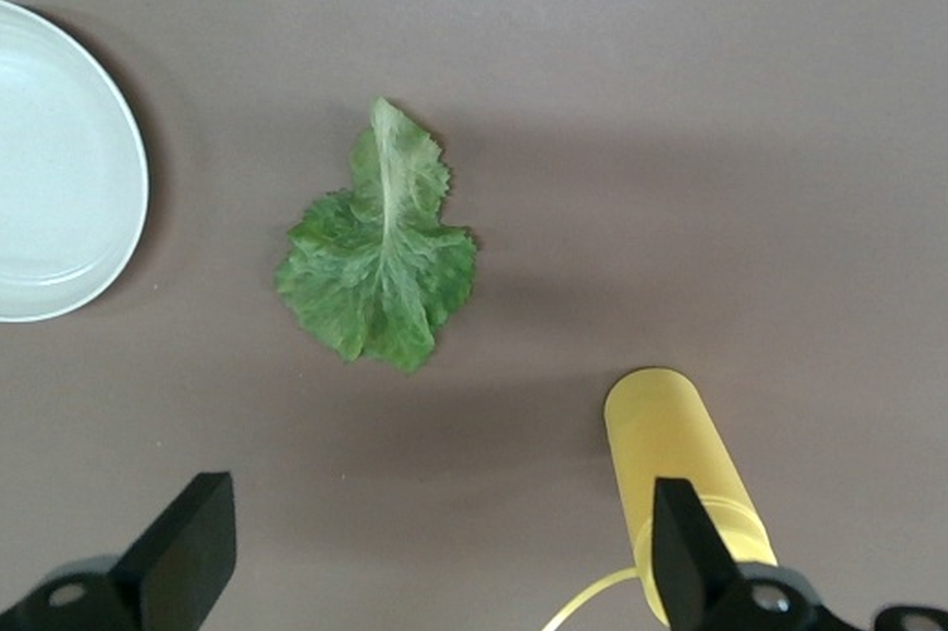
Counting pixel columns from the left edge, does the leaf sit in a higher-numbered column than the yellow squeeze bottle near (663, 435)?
no

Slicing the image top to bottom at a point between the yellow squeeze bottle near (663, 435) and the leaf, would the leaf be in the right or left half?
left

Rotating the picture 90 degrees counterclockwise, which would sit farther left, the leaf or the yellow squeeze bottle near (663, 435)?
the leaf

